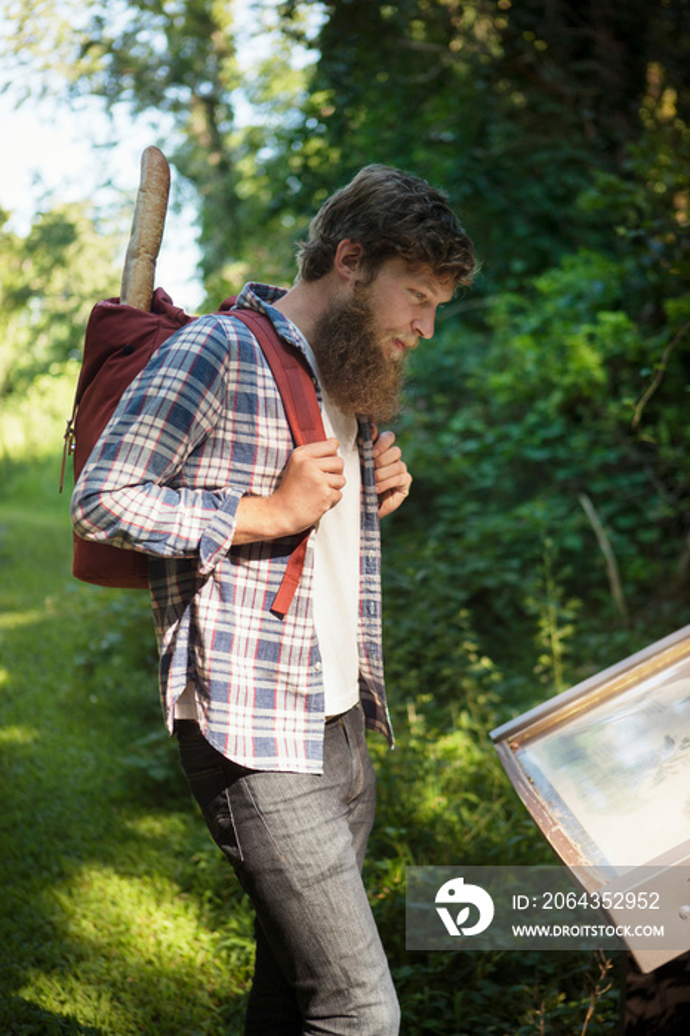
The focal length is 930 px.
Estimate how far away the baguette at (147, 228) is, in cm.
198.3
